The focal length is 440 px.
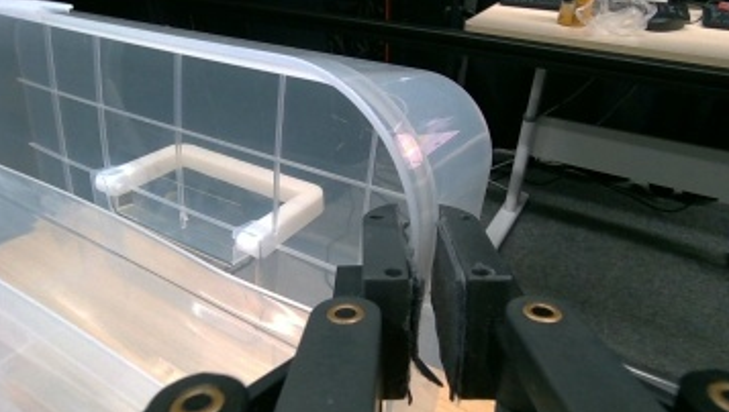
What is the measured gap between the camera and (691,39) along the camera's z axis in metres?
0.849

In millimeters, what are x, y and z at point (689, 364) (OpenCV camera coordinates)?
(809, 394, 1064)

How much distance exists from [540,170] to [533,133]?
457 mm

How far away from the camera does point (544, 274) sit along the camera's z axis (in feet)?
4.375

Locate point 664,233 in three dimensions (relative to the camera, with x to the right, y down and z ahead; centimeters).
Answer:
(103.3, 9.5, 148.1)

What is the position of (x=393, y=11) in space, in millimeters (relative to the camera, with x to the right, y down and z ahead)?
(115, -772, 1756)

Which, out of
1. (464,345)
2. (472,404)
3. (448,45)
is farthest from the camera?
(448,45)

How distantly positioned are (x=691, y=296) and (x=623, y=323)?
0.261 meters

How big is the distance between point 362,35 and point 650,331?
3.483ft

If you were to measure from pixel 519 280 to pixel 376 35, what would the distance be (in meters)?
0.820

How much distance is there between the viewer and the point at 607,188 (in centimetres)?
170.5

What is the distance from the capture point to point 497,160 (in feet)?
5.948

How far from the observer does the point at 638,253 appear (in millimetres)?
1401

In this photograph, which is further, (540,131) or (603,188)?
(603,188)

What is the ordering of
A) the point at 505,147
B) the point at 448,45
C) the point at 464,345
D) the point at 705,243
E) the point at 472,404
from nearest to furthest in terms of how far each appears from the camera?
1. the point at 464,345
2. the point at 472,404
3. the point at 448,45
4. the point at 705,243
5. the point at 505,147

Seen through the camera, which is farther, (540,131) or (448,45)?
(540,131)

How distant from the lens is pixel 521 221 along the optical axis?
5.078 feet

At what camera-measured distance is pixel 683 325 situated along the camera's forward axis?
3.824 ft

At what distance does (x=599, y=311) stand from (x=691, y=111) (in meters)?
0.768

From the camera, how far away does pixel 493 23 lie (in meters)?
0.944

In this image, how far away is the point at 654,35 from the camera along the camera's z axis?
867mm

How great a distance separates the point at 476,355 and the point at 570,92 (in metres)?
1.603

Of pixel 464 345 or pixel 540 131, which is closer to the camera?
pixel 464 345
